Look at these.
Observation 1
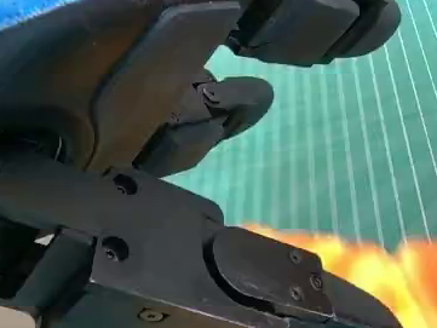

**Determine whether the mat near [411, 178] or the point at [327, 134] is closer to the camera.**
the mat near [411, 178]

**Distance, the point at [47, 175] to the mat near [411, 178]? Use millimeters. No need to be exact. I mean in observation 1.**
190 mm

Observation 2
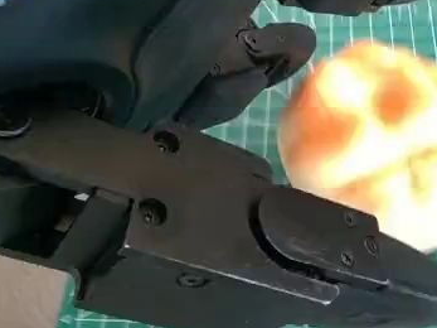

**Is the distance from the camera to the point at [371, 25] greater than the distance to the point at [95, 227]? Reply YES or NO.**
YES

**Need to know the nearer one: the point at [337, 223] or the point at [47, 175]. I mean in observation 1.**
the point at [47, 175]

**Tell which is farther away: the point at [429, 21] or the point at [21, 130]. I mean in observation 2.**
the point at [429, 21]

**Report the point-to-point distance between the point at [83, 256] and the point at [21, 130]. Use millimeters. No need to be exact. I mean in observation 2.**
22 mm

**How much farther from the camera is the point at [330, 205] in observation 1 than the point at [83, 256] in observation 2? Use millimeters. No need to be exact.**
149 mm

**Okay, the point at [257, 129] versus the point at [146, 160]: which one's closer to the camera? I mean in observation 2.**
the point at [146, 160]

